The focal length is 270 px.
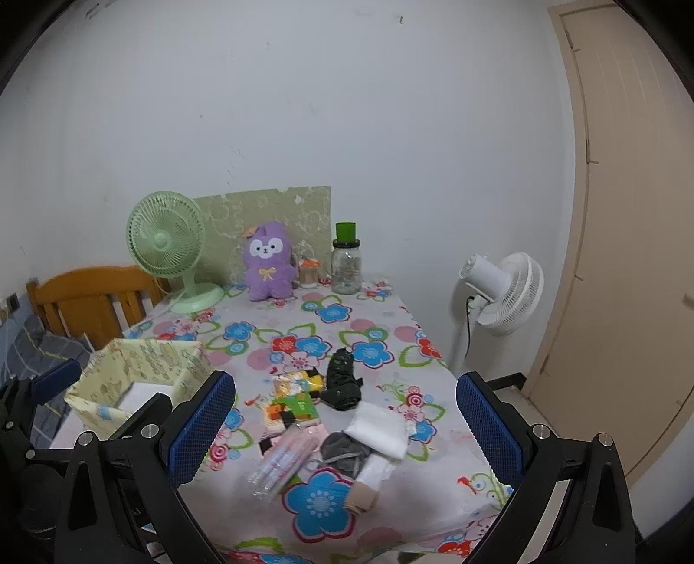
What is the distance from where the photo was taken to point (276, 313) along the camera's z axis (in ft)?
2.03

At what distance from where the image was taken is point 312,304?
65.9 cm

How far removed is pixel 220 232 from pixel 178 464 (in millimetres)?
785

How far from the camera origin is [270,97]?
580 mm

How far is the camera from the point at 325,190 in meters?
0.73

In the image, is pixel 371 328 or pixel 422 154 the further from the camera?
pixel 422 154

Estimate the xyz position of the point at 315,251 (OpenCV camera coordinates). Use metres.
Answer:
(-0.087, -0.139, 0.799)

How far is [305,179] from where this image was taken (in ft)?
2.31

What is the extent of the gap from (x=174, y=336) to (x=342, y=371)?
1.344ft

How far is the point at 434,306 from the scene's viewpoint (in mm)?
939

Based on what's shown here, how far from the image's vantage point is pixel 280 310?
634 mm

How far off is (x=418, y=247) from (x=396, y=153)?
310 millimetres

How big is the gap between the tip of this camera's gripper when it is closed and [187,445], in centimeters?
8.3

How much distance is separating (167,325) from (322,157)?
61.5cm

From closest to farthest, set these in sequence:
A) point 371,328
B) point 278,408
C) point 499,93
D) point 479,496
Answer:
1. point 479,496
2. point 278,408
3. point 371,328
4. point 499,93

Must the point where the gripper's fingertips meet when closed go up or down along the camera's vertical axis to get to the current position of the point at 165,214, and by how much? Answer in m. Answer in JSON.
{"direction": "up", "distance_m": 0.224}

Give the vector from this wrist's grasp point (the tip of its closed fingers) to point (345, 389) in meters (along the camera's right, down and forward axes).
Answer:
(0.000, 0.089, 0.221)

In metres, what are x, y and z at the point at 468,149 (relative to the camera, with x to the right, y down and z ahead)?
(0.405, -0.488, 0.713)

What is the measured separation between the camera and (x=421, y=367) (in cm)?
43.6

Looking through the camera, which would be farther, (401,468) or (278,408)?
(278,408)

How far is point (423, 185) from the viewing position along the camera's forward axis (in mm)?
753

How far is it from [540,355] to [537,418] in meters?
0.34

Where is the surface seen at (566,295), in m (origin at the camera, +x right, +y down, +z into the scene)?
(0.996, -0.008, 0.895)

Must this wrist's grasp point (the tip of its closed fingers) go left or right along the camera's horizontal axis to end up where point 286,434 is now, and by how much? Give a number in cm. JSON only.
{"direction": "left", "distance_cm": 6.8}

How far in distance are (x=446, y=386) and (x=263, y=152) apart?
726 mm

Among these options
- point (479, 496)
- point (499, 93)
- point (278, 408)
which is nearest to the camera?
point (479, 496)

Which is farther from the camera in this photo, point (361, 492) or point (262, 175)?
point (262, 175)
